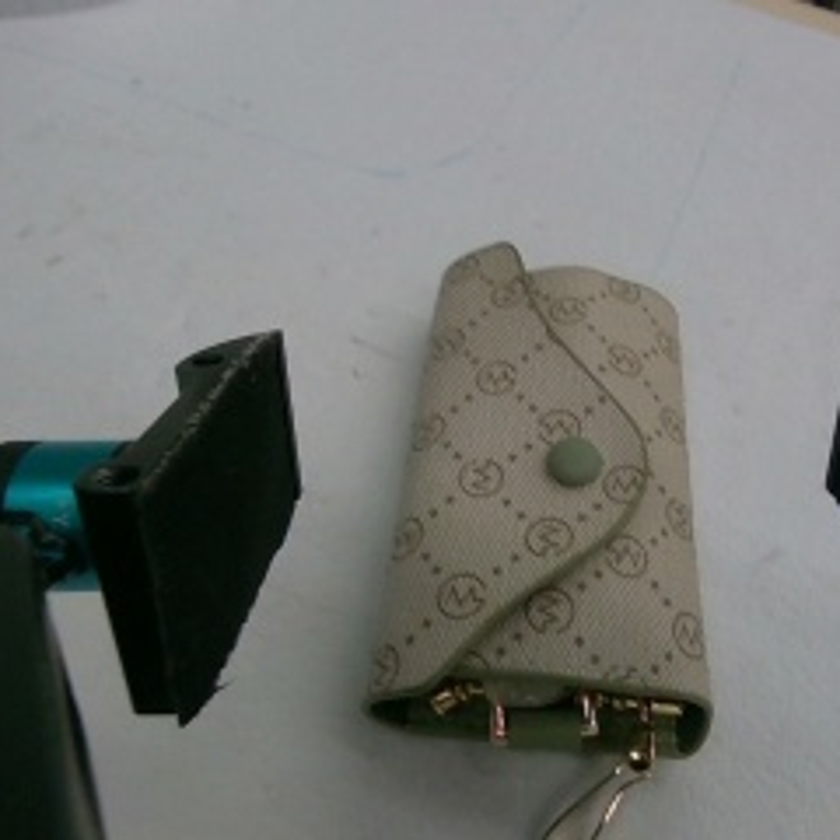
Vertical direction in the photo, the round green-grey snap to the beige patterned key pouch: down.
Centring the round green-grey snap horizontally in the photo means moving it to the left.
